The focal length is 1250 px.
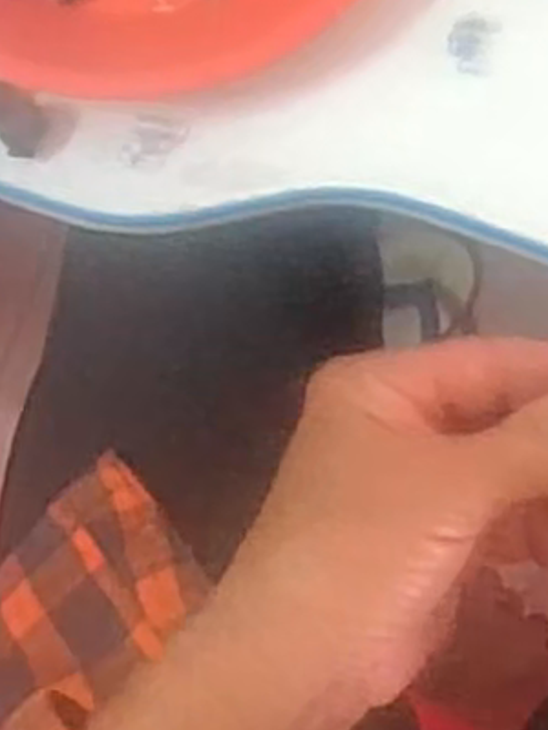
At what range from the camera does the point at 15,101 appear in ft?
1.299

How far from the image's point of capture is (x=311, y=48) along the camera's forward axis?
404 millimetres

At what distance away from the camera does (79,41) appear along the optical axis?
0.401 metres

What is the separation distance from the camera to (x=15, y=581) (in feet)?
1.566

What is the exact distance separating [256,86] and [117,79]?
0.046 m

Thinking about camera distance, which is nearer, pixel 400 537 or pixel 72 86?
pixel 400 537

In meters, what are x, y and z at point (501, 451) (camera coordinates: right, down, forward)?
(0.058, 0.022, 0.327)

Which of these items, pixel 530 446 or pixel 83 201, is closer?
pixel 530 446

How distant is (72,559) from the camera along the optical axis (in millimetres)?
468

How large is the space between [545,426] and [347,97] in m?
0.133

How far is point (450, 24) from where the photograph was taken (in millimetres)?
402

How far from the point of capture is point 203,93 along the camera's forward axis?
0.404 metres

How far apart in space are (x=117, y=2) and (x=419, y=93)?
0.104 m

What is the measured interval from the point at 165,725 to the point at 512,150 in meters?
0.207

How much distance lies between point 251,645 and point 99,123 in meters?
0.177

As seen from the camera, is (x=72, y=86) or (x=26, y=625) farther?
(x=26, y=625)

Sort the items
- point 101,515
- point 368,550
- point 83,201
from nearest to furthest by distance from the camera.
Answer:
point 368,550
point 83,201
point 101,515

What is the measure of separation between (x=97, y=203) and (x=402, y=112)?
0.103 meters

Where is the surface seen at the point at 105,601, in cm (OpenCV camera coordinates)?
(-6.2, 8.6, 45.9)

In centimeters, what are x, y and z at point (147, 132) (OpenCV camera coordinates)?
(-4.2, -7.6, 40.2)

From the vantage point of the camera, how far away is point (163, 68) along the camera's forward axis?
0.404 meters

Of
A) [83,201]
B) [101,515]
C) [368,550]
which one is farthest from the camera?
[101,515]

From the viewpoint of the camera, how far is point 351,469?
33.3cm
